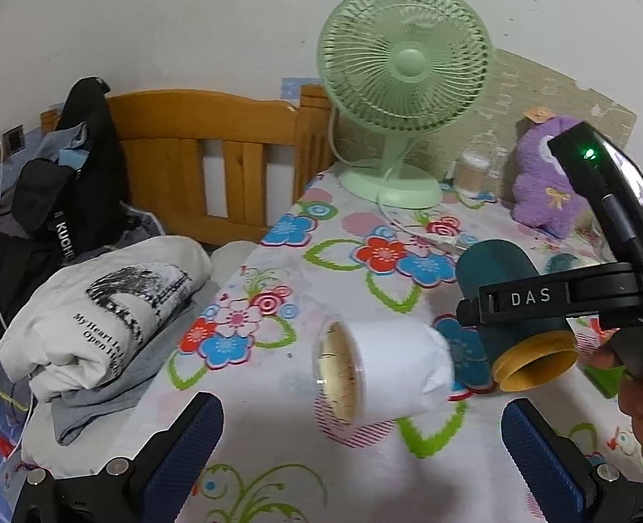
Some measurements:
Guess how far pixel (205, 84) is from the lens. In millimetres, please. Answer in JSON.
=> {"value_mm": 627}
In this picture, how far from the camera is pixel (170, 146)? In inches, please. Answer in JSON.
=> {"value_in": 27.2}
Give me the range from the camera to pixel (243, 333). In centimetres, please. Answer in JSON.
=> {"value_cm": 26.8}
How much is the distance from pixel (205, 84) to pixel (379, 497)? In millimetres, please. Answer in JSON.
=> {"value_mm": 760}
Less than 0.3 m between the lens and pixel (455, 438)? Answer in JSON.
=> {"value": true}
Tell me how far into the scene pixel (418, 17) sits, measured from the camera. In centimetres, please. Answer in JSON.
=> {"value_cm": 30.8}
